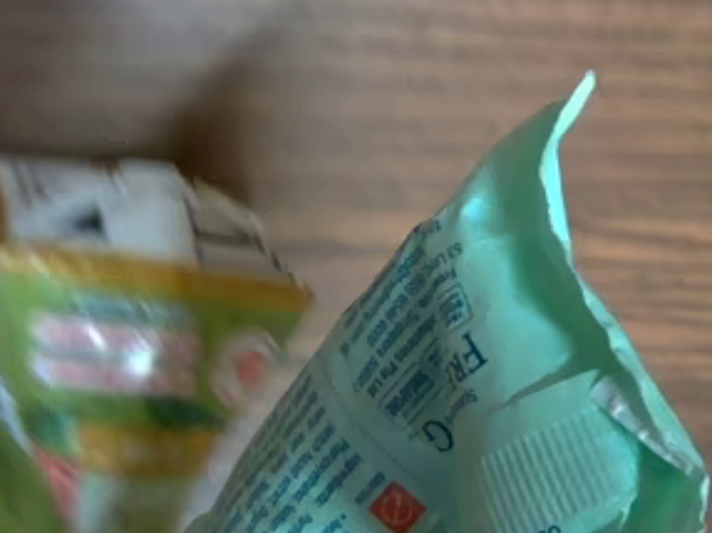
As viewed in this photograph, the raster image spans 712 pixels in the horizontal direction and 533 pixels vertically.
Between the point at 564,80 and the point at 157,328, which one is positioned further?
the point at 564,80

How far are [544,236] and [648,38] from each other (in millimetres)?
151

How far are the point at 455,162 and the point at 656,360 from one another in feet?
0.327

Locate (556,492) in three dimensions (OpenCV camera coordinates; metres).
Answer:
(0.018, 0.020, 0.068)

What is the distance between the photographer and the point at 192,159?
18.5 centimetres

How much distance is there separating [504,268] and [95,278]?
0.264ft

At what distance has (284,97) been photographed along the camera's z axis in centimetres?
18.5

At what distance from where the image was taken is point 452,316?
3.14 inches

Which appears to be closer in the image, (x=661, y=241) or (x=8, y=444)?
(x=8, y=444)

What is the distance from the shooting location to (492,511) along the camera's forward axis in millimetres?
71

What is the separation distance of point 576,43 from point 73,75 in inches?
4.45

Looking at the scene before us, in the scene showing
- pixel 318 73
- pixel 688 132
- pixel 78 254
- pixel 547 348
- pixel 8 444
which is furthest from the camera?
pixel 688 132

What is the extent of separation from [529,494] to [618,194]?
165mm

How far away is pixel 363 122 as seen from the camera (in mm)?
192

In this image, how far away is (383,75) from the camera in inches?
7.46

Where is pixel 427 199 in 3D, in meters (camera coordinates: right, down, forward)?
(0.019, -0.017, 0.203)

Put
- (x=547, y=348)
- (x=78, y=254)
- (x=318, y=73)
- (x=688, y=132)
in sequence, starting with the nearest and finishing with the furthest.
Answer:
(x=547, y=348) → (x=78, y=254) → (x=318, y=73) → (x=688, y=132)

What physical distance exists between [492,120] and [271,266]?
75 mm

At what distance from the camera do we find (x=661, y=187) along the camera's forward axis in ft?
0.728

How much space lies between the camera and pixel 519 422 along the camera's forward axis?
2.84 inches

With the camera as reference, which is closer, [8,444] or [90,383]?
[90,383]

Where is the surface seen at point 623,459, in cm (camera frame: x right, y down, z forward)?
(2.4, 1.7, 6.8)

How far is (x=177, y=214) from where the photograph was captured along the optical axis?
152 mm
